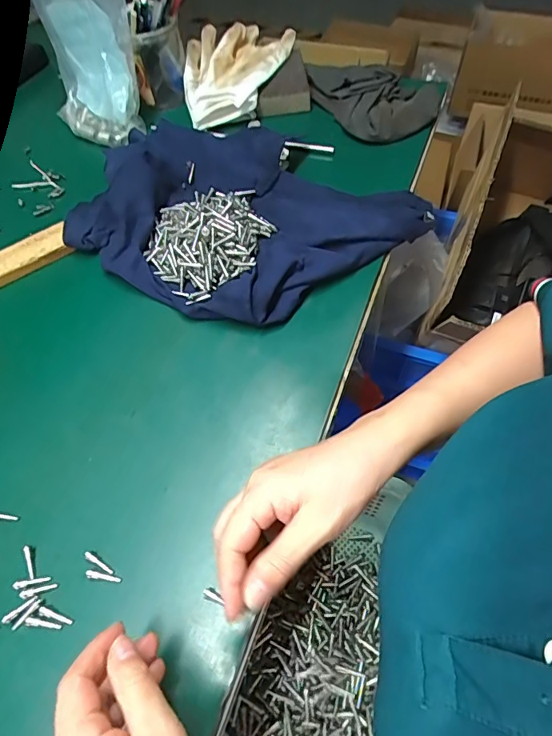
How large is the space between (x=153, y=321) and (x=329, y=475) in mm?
245

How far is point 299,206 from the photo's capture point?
486 millimetres

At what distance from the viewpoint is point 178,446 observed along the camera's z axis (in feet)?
1.230

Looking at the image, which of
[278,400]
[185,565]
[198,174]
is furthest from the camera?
[198,174]

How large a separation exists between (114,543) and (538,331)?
1.116ft

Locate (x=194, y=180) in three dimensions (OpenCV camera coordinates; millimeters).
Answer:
(-93, -214, 528)

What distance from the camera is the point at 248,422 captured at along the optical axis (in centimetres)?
38.2

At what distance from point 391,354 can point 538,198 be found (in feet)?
1.247

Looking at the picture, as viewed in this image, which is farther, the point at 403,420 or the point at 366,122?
the point at 366,122

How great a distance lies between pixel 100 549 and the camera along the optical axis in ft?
1.112

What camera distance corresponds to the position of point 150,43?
54.4cm

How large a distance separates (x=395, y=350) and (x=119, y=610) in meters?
0.503

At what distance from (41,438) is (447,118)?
135.4cm

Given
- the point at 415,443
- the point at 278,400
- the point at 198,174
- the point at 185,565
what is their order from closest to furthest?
the point at 415,443, the point at 185,565, the point at 278,400, the point at 198,174

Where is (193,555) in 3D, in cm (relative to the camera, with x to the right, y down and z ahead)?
(-6.0, 13.5, 33.4)

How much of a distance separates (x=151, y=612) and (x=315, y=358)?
0.233 m

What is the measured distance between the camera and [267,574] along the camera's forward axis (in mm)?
267

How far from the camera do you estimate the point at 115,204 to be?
460mm

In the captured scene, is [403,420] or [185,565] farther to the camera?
[185,565]

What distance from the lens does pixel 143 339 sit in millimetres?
426

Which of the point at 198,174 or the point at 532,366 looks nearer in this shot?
the point at 532,366

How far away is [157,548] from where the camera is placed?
338mm

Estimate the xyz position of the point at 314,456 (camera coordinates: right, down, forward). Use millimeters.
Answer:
(24, 54, 283)
